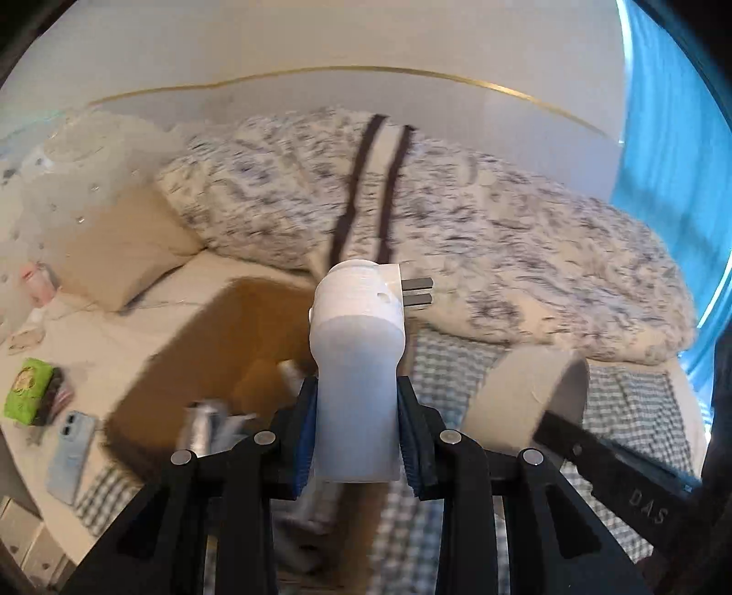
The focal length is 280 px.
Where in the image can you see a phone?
(68, 452)

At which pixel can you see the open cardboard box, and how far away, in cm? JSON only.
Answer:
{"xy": [219, 347], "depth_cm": 31.4}

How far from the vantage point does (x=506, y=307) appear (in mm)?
461

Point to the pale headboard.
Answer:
[366,41]

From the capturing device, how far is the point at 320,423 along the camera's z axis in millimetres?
108

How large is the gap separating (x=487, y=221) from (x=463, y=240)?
0.350 ft

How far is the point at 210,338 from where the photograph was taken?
293mm

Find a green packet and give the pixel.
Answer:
(27, 389)

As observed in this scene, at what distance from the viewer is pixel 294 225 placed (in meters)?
0.511

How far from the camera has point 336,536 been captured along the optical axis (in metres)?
0.223

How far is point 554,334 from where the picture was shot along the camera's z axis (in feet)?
1.430

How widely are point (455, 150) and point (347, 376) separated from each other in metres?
0.790

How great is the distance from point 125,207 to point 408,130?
87.7cm

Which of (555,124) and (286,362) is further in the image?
(555,124)

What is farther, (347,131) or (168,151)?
(168,151)

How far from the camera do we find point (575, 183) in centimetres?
85.5

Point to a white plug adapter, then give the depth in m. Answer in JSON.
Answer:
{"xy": [359, 366], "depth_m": 0.110}

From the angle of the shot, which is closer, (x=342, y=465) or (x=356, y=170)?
(x=342, y=465)

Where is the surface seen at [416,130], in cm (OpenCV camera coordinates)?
(18.8, -57.4, 73.6)

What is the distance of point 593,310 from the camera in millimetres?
434

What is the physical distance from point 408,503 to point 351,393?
0.250m

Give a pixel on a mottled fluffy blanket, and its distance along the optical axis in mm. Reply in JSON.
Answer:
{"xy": [503, 238], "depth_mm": 595}

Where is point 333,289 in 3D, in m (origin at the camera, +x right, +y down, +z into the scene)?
(-0.011, -0.011, 0.129)
